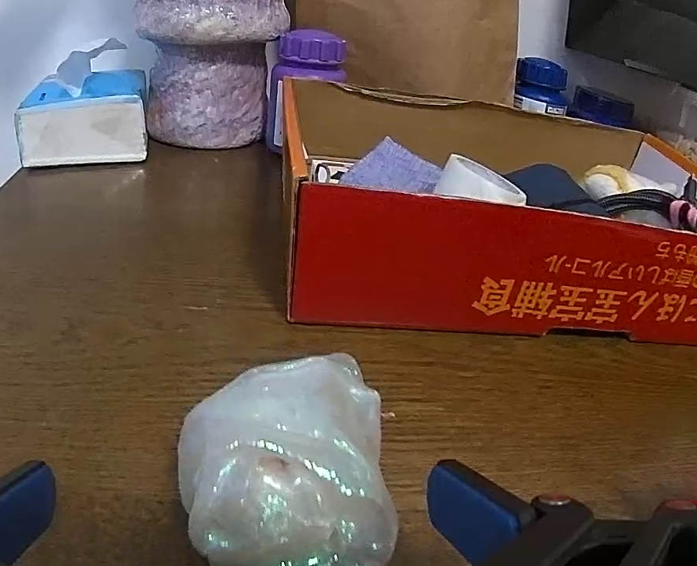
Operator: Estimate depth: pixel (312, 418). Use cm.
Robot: Its depth is about 14.3 centimetres.
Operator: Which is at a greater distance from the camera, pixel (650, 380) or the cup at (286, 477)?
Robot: I'd go with pixel (650, 380).
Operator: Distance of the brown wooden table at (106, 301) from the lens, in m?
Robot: About 0.269 metres from the camera.
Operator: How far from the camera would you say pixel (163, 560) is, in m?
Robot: The depth is 0.156 metres.
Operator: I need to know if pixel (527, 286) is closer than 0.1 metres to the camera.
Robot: no
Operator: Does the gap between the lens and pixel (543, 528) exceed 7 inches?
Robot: no
